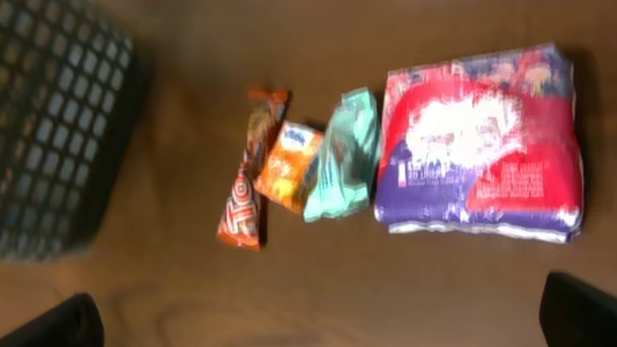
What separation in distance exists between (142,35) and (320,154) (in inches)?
19.61

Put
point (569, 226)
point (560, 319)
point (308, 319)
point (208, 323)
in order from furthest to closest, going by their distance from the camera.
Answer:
point (208, 323) → point (308, 319) → point (569, 226) → point (560, 319)

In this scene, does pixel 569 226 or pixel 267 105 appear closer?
pixel 569 226

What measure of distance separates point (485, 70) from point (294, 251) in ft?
0.75

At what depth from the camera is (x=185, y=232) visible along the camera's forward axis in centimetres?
50.6

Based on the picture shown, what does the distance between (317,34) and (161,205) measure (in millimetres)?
283

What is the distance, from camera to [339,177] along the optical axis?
354 mm

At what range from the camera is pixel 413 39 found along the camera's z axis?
0.42m

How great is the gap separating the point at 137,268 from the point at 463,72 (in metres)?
0.43

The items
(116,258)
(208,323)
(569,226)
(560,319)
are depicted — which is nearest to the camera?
(560,319)

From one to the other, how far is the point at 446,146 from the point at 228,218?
0.23m

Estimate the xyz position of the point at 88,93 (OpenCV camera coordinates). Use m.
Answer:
(-0.294, -0.106, 0.578)

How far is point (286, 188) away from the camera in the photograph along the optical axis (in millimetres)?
403

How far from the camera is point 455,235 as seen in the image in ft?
1.10

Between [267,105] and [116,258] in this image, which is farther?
[116,258]

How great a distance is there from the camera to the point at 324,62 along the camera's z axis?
0.47 metres

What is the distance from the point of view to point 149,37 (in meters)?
0.71

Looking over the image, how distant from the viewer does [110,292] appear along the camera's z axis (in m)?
0.55

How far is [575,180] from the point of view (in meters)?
0.26

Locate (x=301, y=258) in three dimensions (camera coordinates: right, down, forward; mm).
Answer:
(-6, 78, 407)

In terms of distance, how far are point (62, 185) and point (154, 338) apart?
0.23 m

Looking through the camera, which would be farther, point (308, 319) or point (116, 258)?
point (116, 258)

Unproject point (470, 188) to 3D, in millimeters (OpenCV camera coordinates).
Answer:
(103, 9, 280)
